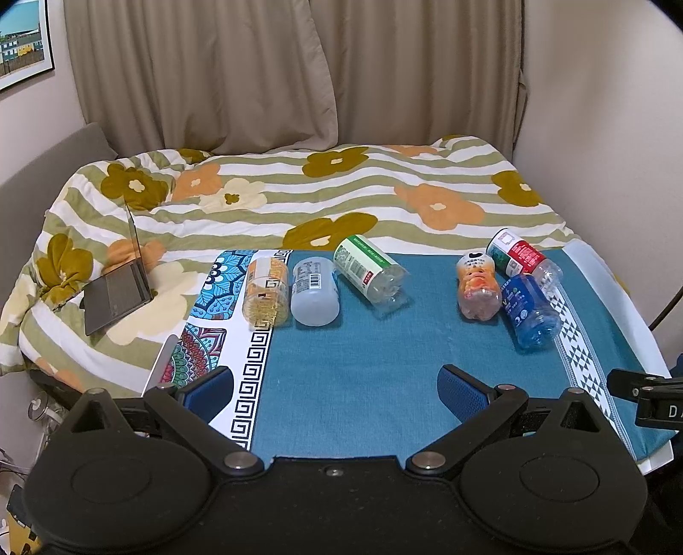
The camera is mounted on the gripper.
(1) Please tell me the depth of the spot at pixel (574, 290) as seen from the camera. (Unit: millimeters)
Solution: 422 mm.
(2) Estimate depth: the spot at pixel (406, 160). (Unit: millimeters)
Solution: 1149 mm.
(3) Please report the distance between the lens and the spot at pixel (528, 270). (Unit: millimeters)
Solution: 396 mm.
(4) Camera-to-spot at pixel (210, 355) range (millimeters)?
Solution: 379 mm.
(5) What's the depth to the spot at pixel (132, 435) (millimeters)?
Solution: 62 mm.
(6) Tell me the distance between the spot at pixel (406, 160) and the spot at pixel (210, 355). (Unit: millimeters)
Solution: 1077 mm.
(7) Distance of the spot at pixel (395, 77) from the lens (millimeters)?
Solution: 1171 mm.
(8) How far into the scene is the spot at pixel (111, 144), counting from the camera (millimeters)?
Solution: 1253 mm.
